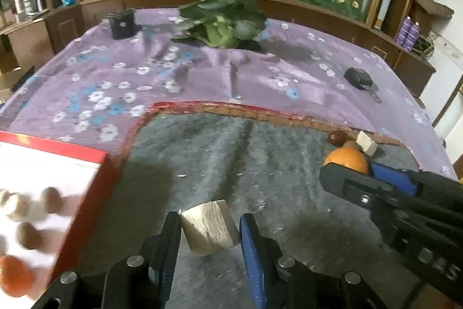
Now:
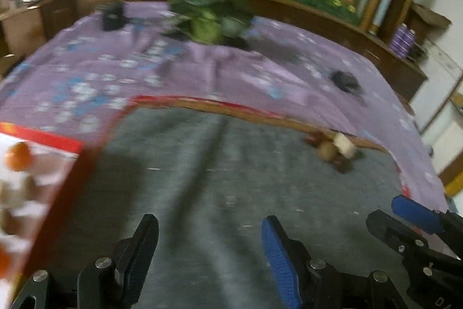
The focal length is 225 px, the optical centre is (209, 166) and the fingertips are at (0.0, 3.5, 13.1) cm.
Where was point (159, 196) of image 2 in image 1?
[190, 203]
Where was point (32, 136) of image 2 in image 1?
[50, 147]
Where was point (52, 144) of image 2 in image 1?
[72, 154]
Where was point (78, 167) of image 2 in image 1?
[101, 177]
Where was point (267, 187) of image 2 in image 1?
[296, 189]
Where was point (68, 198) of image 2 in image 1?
[93, 209]
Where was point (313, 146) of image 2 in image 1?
[336, 145]
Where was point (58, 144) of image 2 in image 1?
[78, 154]
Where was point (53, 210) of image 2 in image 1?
[77, 222]
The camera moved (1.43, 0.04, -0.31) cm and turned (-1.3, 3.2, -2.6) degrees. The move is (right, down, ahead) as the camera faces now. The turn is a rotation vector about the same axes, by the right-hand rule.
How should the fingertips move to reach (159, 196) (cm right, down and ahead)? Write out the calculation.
In image 1: (190, 203)
Lens distortion: small
With the camera's turn undone = (190, 203) rotated by (1.3, -3.2, 2.6) degrees = (176, 197)
Parallax in x = 176 - 159 = 17 px
Pixels from centre = 176 - 209 = -33 px
Depth = (focal length · move right - pixels from centre · move ahead) / parallax = (225 · 1.43 - (-33) · (-0.31)) / 17 = (321.75 - 10.23) / 17 = 311.52 / 17 = 18.3 cm
Right of the camera = (x - centre x) · depth / focal length = (159 - 209) · 18.3 / 225 = -4.1 cm
Down from the camera = (y - centre y) · depth / focal length = (196 - 166) · 18.3 / 225 = 2.4 cm
Offset = (right, down, depth) - fingertips = (-4.1, 2.4, 18.3) - (0.0, 3.5, 13.1) = (-4.1, -1.1, 5.2) cm
Would closing now pinch that exact spot? no
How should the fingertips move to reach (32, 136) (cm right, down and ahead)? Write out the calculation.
In image 1: (50, 147)
Lens distortion: too large to triangulate
Estimated depth ≈ 18.8 cm
Right of the camera ≈ -19.3 cm
Down from the camera ≈ -3.3 cm
Offset = (right, down, depth) - fingertips = (-19.3, -3.3, 18.8) - (0.0, 3.5, 13.1) = (-19.3, -6.8, 5.7) cm
Would closing now pinch that exact spot? no
